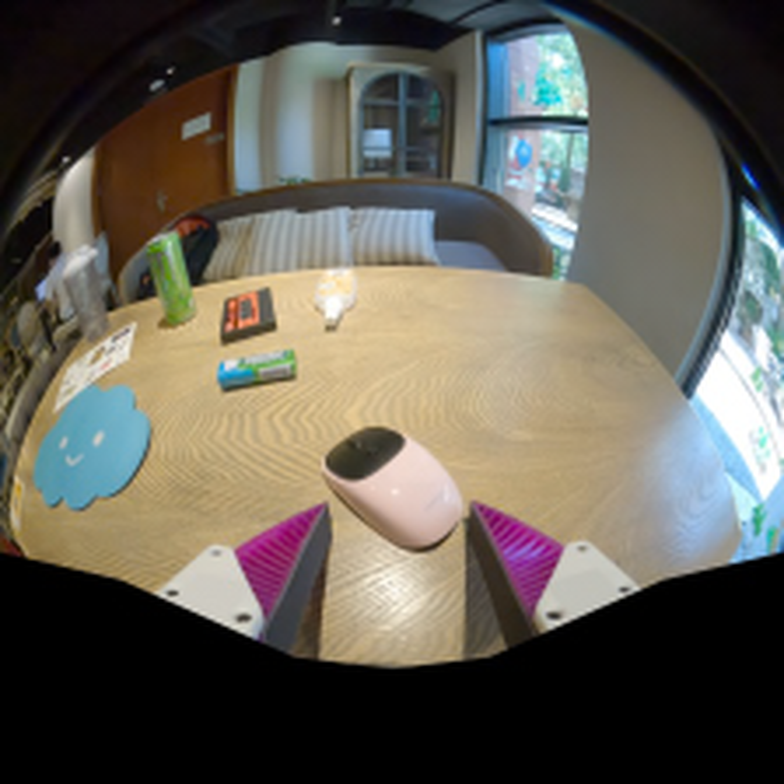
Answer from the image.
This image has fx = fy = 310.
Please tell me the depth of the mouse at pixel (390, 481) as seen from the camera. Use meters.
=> The depth is 0.191 m.
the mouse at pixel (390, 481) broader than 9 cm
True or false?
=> false
